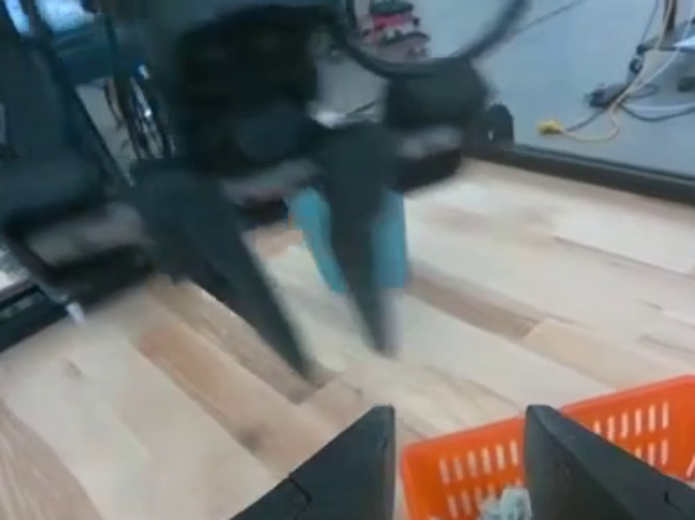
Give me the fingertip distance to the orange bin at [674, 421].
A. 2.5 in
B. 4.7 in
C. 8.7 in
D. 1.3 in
C
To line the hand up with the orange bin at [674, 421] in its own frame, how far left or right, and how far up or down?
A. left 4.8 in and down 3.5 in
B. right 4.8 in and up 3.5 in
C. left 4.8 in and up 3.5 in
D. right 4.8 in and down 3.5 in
D
